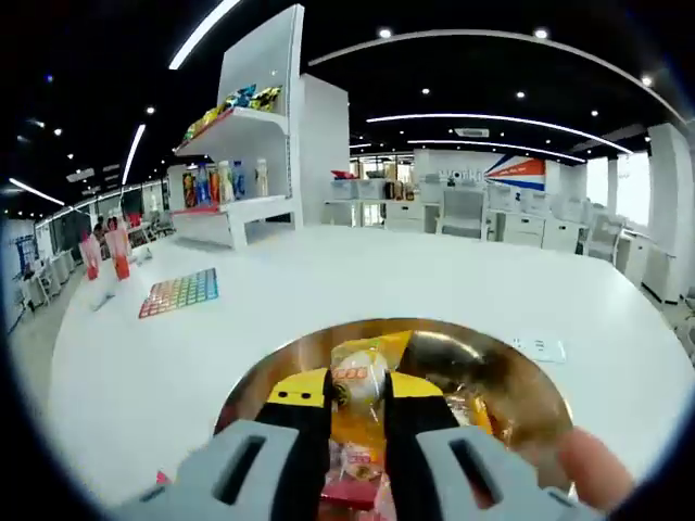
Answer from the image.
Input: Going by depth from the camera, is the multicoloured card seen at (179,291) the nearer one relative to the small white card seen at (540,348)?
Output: no
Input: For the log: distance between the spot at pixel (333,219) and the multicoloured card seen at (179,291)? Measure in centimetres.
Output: That's roughly 254.4 centimetres.
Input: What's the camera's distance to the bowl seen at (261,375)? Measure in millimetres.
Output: 130 millimetres.
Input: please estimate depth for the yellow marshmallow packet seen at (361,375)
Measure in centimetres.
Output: It's roughly 10.6 centimetres from the lens.
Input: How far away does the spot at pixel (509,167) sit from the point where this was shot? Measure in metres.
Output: Roughly 5.377 metres.
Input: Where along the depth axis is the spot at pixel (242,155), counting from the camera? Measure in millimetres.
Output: Around 954 millimetres.
